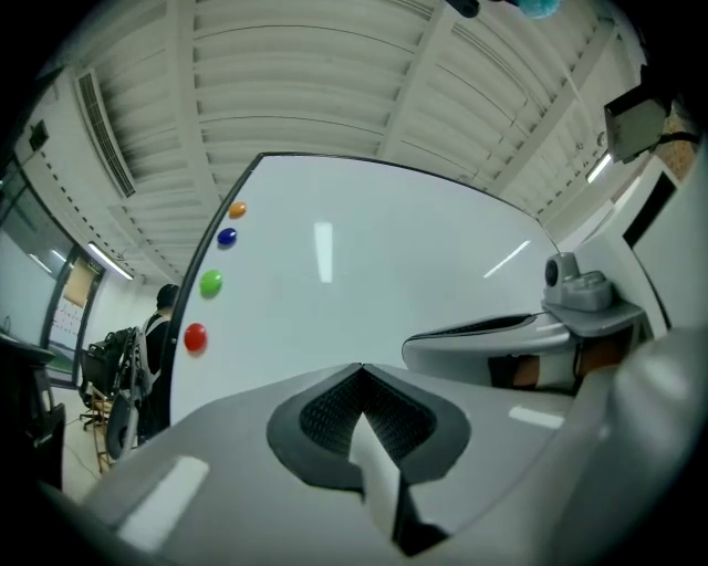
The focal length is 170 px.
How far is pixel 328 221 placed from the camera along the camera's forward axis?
0.222m

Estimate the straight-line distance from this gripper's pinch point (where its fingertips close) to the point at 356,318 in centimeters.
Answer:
5.6

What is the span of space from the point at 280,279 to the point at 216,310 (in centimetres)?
7.4

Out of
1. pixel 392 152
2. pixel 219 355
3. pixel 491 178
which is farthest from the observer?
pixel 491 178

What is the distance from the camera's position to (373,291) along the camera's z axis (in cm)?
18.2

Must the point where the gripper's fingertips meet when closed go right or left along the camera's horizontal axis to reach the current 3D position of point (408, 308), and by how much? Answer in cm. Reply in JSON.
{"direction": "right", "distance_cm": 4.9}

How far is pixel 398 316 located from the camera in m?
0.173

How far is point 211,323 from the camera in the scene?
130 mm

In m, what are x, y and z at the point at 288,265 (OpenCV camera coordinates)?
(-0.076, -0.018, 0.178)

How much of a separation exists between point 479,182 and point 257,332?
2.472 m

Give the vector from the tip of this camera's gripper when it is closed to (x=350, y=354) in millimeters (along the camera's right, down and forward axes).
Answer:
(-14, 13, 35)

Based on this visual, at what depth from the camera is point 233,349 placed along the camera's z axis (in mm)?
125

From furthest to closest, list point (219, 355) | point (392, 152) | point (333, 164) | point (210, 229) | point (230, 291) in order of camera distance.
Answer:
1. point (392, 152)
2. point (333, 164)
3. point (210, 229)
4. point (230, 291)
5. point (219, 355)

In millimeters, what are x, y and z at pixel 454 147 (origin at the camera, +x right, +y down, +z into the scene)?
(940, -1302, 1228)

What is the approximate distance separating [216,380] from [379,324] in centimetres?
16.3

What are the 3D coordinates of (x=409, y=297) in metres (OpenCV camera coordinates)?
(0.061, 0.019, 0.187)

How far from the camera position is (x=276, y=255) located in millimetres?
181

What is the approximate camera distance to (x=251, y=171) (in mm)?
263

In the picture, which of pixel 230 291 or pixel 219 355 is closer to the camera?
pixel 219 355

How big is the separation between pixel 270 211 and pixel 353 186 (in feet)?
0.497

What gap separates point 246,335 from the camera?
0.439 ft

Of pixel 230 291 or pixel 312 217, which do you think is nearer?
pixel 230 291

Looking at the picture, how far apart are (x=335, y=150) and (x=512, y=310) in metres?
1.629

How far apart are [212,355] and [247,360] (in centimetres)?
3.5

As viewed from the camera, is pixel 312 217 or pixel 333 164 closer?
pixel 312 217

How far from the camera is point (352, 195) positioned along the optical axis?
0.264 m
